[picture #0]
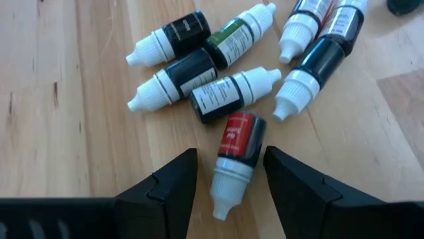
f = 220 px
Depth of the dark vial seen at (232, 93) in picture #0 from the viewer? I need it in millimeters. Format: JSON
{"value_mm": 93}
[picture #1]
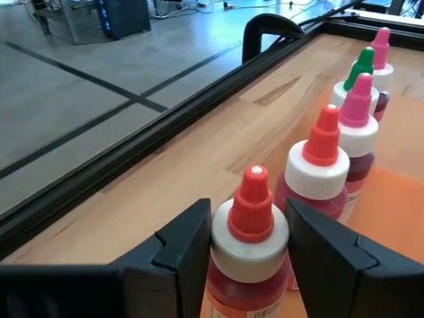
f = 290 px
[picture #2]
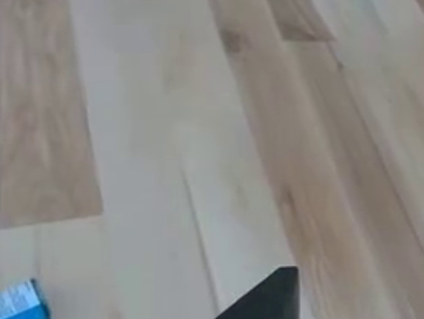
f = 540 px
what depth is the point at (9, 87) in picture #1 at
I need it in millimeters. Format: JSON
{"value_mm": 2257}
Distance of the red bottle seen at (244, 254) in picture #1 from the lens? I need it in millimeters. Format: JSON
{"value_mm": 90}
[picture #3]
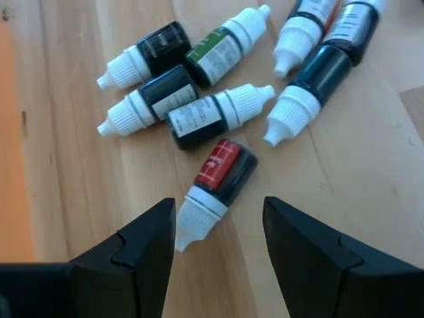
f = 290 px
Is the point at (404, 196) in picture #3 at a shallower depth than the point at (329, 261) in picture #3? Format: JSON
{"value": false}
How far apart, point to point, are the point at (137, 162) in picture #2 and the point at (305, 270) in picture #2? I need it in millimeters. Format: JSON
{"value_mm": 106}
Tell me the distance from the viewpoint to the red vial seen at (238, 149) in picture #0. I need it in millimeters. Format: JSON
{"value_mm": 84}
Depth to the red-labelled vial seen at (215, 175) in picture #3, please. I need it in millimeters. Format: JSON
{"value_mm": 112}
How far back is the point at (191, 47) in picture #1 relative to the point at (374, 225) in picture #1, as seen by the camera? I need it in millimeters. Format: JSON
{"value_mm": 2528}
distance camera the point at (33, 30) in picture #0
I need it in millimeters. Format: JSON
{"value_mm": 118}
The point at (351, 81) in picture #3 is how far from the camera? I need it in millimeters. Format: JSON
{"value_mm": 138}
